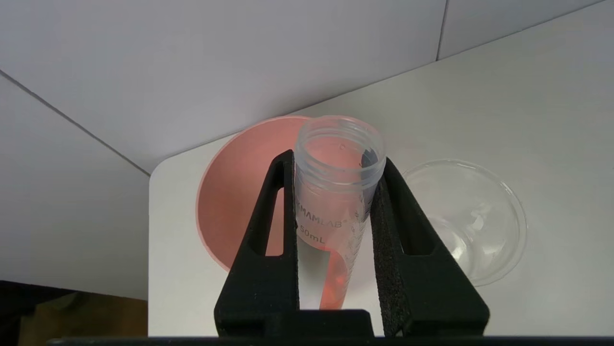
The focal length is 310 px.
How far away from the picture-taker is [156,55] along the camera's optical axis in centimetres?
27.7

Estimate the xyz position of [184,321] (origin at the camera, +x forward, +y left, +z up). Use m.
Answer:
(0.313, 0.121, -0.153)

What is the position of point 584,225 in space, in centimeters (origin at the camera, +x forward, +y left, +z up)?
(26.8, -24.6, -4.8)

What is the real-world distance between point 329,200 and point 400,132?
0.878 ft

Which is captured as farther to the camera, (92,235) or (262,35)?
(92,235)

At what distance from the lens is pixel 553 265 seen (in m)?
0.260

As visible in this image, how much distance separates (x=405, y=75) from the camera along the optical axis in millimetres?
382

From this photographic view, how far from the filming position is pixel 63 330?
115.3cm

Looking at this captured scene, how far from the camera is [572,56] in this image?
0.343 m

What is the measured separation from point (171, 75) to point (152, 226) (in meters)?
0.181

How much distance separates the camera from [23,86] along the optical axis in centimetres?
26.7

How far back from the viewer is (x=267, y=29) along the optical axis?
286 millimetres

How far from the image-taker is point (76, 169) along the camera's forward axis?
1.215 ft

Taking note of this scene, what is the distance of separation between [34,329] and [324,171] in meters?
1.617

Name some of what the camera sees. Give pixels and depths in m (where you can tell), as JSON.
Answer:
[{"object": "pink bowl", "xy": [240, 201], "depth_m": 0.316}, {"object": "container", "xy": [470, 221]}]

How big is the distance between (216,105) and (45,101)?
0.155 meters

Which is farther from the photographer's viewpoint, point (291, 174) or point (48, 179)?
point (48, 179)

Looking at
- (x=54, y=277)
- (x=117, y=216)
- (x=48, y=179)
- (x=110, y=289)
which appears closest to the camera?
(x=48, y=179)
